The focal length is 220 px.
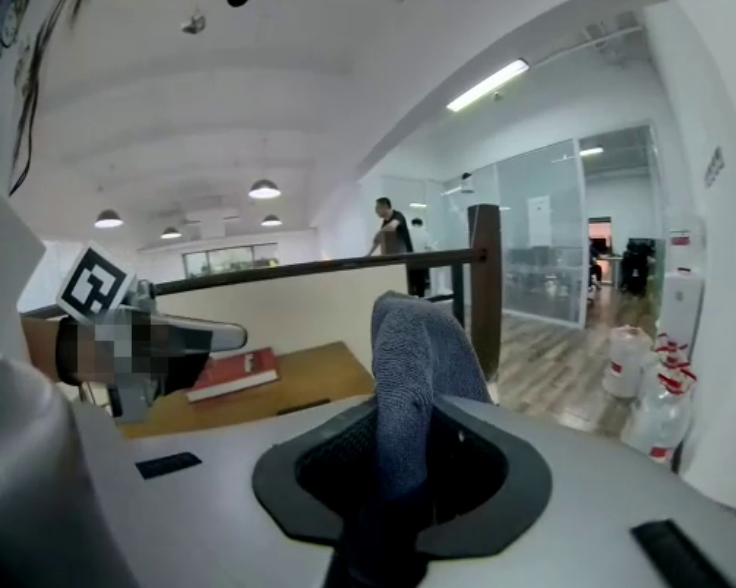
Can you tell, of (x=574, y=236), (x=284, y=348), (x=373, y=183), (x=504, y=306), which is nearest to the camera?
(x=284, y=348)

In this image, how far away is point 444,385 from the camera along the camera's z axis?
10.3 cm

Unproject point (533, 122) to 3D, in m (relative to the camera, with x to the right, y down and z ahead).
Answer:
(2.127, -2.346, 1.957)

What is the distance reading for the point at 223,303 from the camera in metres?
0.647

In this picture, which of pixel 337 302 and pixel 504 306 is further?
pixel 504 306

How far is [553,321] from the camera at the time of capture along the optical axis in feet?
7.628

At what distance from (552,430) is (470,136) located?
169.58 inches

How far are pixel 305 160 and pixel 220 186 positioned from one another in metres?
2.279

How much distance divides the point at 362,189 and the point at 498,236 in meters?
2.847

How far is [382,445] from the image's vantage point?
0.275ft

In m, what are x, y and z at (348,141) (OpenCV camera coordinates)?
(-0.326, -2.119, 2.718)

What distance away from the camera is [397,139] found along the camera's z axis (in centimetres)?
195.2

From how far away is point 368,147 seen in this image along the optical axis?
2248mm

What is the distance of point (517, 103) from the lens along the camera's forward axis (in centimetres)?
203.7

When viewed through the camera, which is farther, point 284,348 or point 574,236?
point 574,236

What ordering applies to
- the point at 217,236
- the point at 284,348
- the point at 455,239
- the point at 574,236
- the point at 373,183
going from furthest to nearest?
the point at 217,236 > the point at 455,239 > the point at 373,183 > the point at 574,236 > the point at 284,348

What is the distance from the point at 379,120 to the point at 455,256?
1.837m

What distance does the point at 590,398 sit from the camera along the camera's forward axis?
0.965 meters

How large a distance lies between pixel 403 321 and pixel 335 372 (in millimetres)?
530

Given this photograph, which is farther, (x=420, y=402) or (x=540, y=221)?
(x=540, y=221)

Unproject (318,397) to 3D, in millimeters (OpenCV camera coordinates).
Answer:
(-118, 235, 483)

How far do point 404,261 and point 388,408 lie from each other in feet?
2.748

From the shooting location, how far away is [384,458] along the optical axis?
8.4 centimetres
